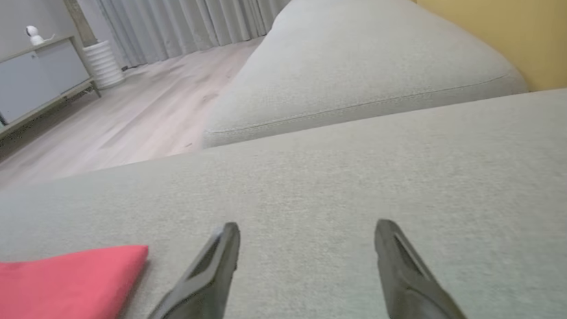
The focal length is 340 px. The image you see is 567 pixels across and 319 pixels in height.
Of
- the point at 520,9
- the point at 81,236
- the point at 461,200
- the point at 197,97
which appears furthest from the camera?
the point at 197,97

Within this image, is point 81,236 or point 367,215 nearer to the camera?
point 367,215

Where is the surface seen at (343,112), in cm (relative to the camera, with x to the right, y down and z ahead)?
(9.3, -7.1, 53.6)

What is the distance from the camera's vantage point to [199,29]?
349.0 cm

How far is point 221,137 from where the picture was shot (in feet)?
1.91

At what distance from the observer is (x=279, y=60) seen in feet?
2.53

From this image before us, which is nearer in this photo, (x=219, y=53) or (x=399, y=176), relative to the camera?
(x=399, y=176)

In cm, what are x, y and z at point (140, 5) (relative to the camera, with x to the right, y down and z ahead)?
(-132.3, -142.5, 342.2)

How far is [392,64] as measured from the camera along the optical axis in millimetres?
570

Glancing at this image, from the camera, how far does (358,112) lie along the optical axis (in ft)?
1.74

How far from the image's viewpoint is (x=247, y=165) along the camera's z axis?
326 mm

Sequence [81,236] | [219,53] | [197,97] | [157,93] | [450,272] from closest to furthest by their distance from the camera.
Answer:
[450,272]
[81,236]
[197,97]
[157,93]
[219,53]

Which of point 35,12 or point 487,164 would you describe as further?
point 35,12

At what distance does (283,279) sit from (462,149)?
178mm

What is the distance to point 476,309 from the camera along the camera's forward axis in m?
0.15

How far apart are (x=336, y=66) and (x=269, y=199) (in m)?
0.42

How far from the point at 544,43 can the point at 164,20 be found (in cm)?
352.0

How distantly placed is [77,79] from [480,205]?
9.995 feet

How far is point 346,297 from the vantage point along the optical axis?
0.17 m

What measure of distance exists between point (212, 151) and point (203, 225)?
0.13m

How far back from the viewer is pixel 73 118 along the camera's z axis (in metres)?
2.46

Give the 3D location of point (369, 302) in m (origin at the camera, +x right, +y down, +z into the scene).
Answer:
(0.044, 0.073, 0.165)

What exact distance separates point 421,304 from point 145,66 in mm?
3926
